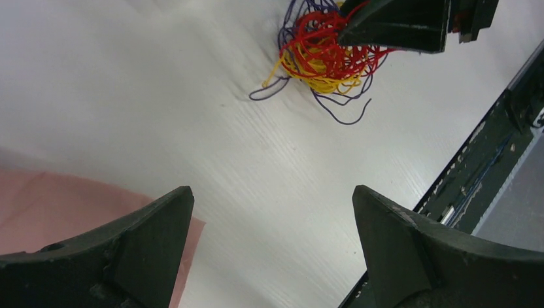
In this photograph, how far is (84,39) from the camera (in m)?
0.216

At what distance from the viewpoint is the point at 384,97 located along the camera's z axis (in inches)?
13.35

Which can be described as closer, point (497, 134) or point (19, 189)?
point (19, 189)

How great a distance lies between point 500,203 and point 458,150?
142mm

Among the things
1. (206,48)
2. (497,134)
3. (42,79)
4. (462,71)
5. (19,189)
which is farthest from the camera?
(497,134)

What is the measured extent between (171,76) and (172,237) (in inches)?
6.55

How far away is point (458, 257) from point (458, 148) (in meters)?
0.413

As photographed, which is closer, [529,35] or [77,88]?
[77,88]

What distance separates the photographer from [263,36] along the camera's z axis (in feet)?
0.894

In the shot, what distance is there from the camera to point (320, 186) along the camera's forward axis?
12.31 inches

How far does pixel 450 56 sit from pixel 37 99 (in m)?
0.461

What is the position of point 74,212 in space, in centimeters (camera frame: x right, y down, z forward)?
(-14.9, 4.4, 21.2)

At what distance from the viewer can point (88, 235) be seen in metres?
0.085

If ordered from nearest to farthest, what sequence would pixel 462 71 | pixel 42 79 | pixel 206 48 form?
pixel 42 79
pixel 206 48
pixel 462 71

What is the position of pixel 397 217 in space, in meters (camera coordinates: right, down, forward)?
(0.043, 0.022, 0.096)

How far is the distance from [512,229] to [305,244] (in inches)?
16.38

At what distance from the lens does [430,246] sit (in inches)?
2.93

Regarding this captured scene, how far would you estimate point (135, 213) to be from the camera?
104 millimetres

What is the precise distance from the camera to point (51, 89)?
21.1 cm

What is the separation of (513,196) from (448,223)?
169 mm

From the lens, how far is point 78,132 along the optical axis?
0.719 feet

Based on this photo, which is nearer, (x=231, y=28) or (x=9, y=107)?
(x=9, y=107)

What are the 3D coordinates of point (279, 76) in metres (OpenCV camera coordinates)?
(0.008, -0.078, 0.282)
